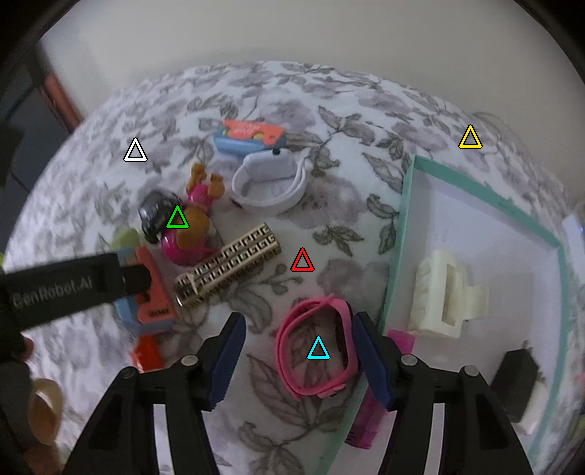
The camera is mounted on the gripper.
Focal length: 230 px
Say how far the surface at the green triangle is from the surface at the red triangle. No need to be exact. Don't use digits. Nine centimetres
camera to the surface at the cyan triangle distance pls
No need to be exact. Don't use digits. Fourteen centimetres
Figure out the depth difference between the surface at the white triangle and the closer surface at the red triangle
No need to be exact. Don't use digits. Seven centimetres
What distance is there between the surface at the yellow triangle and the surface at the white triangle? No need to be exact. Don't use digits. Forty-seven centimetres
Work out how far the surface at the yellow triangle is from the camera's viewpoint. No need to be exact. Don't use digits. Twenty-one centimetres
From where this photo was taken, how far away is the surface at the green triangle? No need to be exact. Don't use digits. Thirteen centimetres
